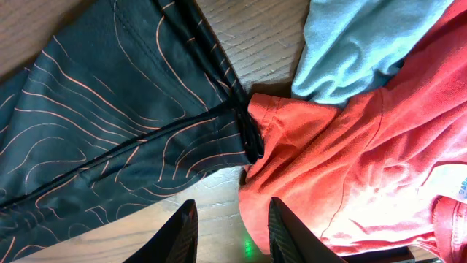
(1) wrist camera vertical offset from the gripper axis to the light blue garment @ (362, 33)
(in m) Roughly is fine.
Solution: 0.07 metres up
(2) How much do the fingers need to go left or right to get in line with the light blue garment @ (362, 33)? (in m) Roughly is fine.
Solution: 0.07 metres to the right
(3) What is the separation between the fingertips and the dark garment @ (125, 120)? (in m) Roughly is fine.
Solution: About 0.12 metres
(4) Which direction and how far sideways to align the fingertips with the red garment @ (347, 163)? (in m) Roughly is fine.
Solution: 0.08 metres to the right
(5) How much more must the gripper move forward for its fingers to be level with the red garment @ (347, 163)? (in m) Roughly is fine.
Solution: About 0.07 metres
